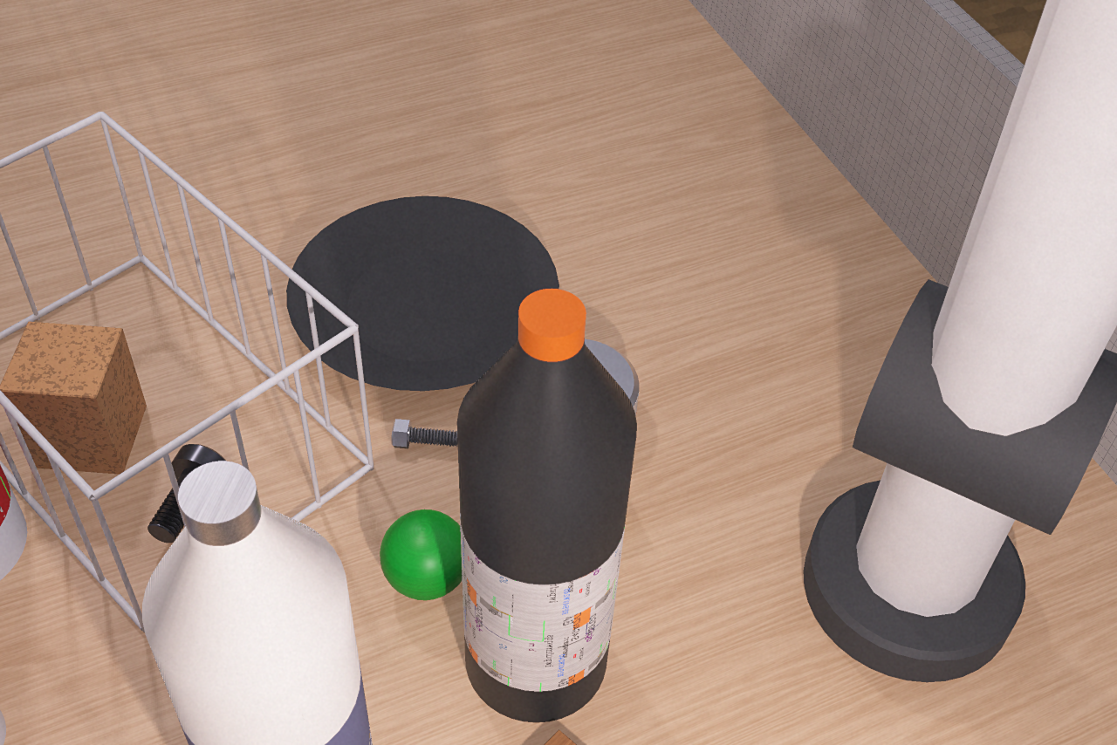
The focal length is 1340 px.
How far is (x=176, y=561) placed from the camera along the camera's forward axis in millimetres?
547

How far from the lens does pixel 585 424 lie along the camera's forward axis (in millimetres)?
616

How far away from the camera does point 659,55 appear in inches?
48.77

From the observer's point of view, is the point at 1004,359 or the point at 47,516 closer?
the point at 1004,359

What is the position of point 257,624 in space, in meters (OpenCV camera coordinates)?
(-0.123, 0.103, 0.546)

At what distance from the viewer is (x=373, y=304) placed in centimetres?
101.3

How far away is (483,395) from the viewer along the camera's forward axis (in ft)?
2.07

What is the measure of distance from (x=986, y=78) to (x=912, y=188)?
13.6 cm

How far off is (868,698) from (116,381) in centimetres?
52.2

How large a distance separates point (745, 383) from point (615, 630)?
0.757 feet

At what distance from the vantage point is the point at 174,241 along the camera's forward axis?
105.6cm

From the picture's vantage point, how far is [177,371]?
0.97 metres

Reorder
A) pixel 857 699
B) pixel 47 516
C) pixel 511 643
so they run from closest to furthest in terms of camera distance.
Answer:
1. pixel 511 643
2. pixel 857 699
3. pixel 47 516

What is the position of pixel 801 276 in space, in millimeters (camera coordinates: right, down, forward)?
(192, -76, 1056)

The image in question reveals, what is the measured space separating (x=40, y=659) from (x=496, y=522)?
0.34 m

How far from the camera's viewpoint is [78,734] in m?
0.78

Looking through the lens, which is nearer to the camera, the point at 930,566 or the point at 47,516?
the point at 930,566

